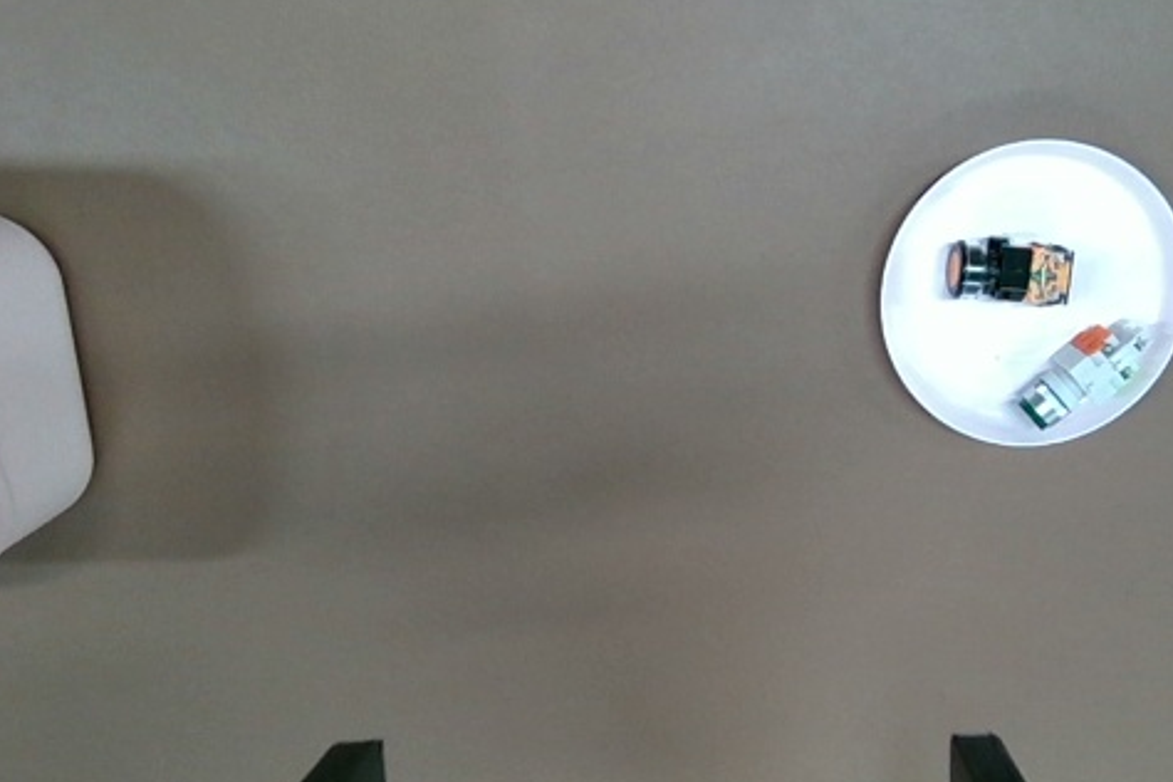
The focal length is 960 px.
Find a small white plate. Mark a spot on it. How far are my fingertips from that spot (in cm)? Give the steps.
Where the fingertips would meet: at (667, 756), depth: about 16.4 cm
Small white plate: at (963, 355), depth: about 59.6 cm
Ahead = object depth - fingertip depth = 59.6 - 16.4 = 43.2 cm
Right of the fingertips: about 15.6 cm
Down from the fingertips: about -9.2 cm
Total distance = sqrt(ahead^2 + right^2 + down^2) = sqrt(43.2^2 + 15.6^2 + (-9.2)^2) = 46.8 cm
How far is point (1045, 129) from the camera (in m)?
0.566
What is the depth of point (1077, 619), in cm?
64.7
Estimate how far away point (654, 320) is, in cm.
59.9
